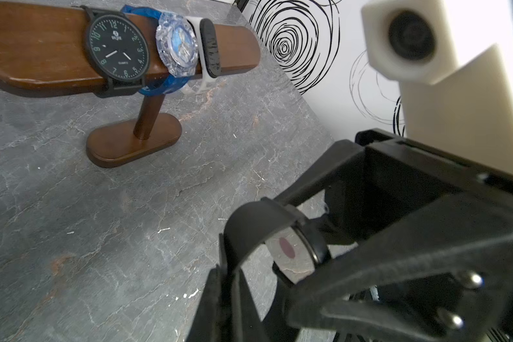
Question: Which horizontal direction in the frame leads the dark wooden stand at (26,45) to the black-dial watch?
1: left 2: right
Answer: 2

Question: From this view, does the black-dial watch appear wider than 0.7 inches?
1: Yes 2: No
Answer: 1

